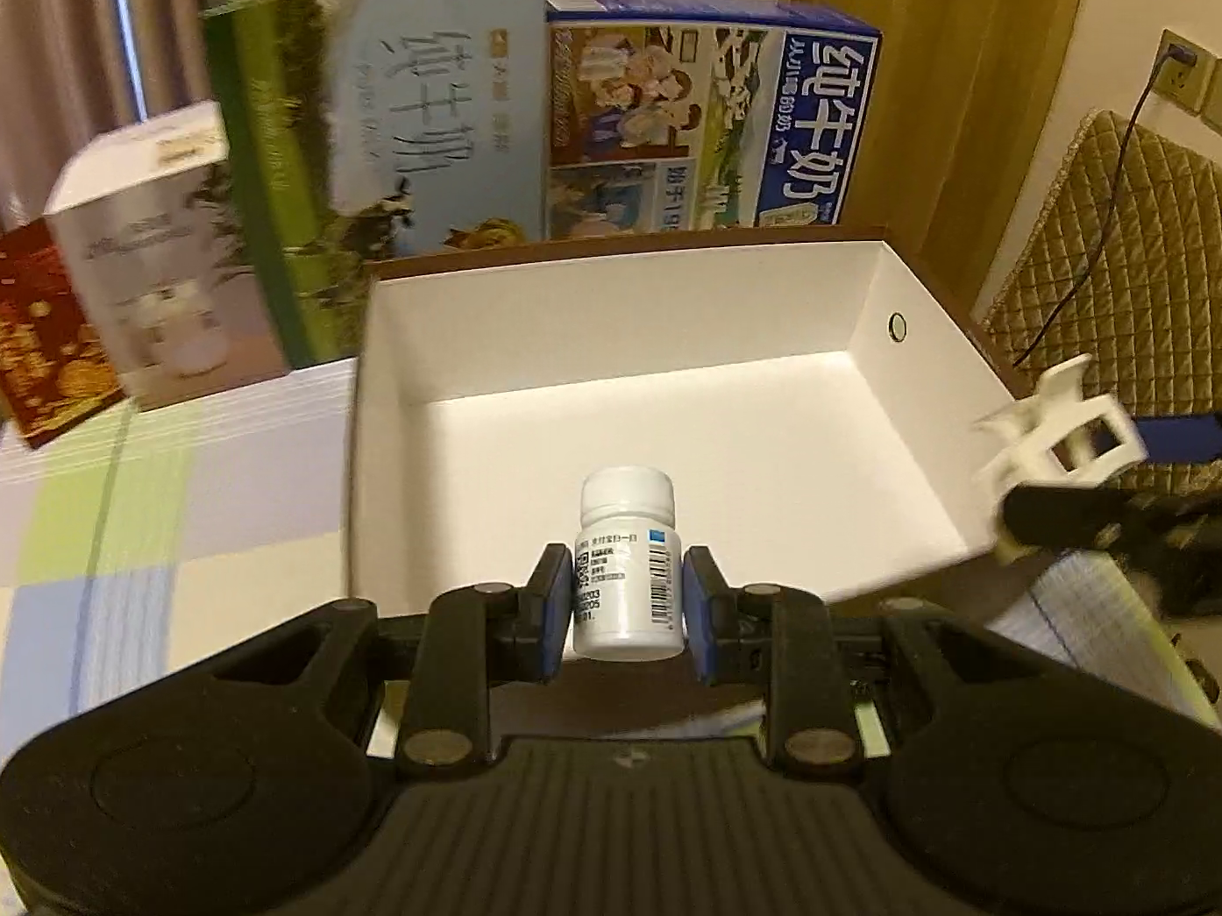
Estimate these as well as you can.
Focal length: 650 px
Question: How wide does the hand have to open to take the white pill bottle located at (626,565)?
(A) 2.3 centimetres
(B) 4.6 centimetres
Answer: A

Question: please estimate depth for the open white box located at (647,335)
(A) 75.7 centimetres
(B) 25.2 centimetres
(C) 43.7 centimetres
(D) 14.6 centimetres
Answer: C

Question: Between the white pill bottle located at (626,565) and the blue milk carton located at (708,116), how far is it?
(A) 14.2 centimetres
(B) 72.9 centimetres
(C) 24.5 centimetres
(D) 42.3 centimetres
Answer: D

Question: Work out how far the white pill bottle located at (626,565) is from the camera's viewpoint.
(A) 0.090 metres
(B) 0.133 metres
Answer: B

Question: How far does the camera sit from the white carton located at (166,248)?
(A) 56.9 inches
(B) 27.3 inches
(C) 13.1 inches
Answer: C

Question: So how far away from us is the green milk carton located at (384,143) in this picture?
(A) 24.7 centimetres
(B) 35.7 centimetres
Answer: B

